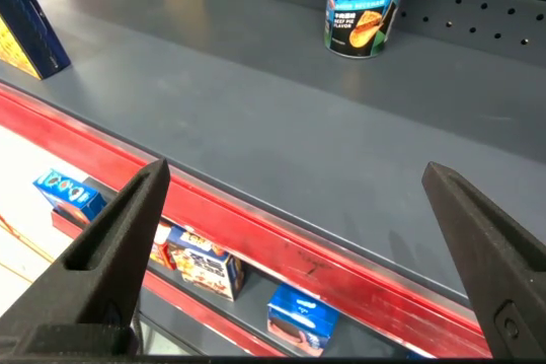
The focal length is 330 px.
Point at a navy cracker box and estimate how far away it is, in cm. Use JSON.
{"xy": [3, 24], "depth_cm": 30.8}
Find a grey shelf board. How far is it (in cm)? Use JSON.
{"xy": [206, 78], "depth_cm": 34.5}
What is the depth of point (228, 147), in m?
0.292
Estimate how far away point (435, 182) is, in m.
0.112
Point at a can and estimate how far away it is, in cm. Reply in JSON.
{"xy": [359, 17], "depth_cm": 34.7}
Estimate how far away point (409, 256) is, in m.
0.224
